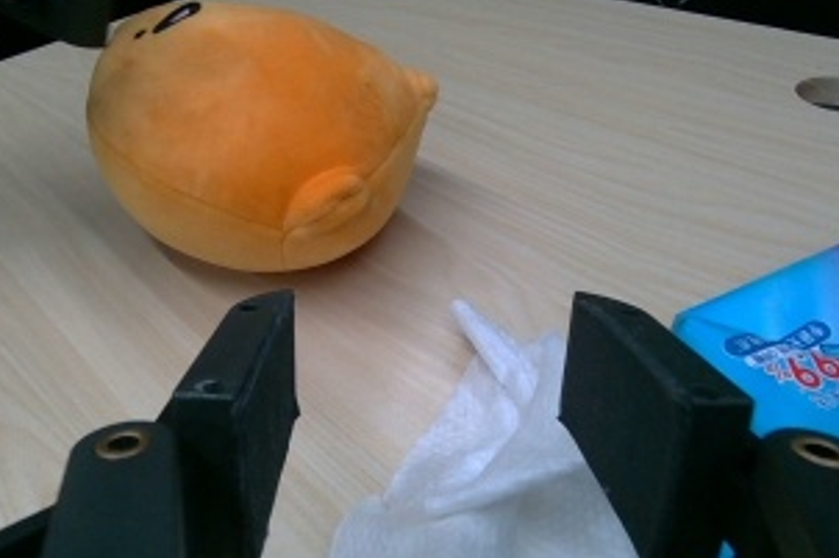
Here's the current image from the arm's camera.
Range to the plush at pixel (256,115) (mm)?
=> 215 mm.
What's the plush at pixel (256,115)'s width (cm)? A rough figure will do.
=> 13 cm.
